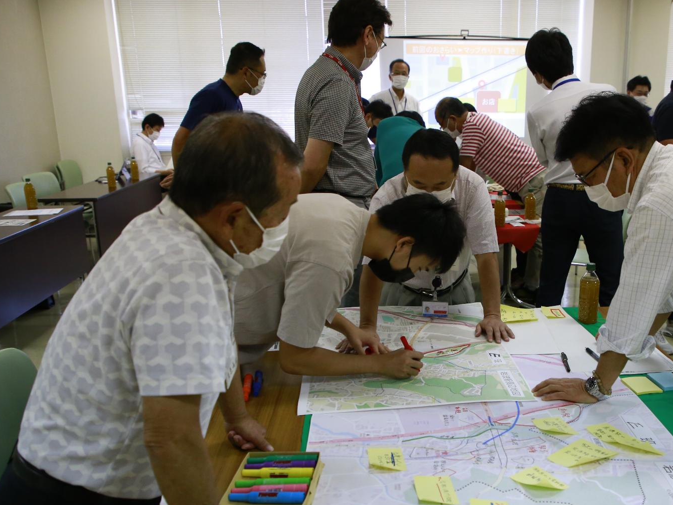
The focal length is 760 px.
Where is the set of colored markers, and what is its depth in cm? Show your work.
Pixel: (275, 478)
Opposite edges: (227, 495), (316, 465)
Span in the image = √((316 - 227)² + (495 - 465)²) = 94 px
Physical span ≈ 18.4 cm
Distance from the camera = focal length × physical span / span in the image = 760 × 18.4 / 94 = 148.8 cm
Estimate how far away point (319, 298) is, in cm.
183.3
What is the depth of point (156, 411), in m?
1.190
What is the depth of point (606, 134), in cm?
178.8
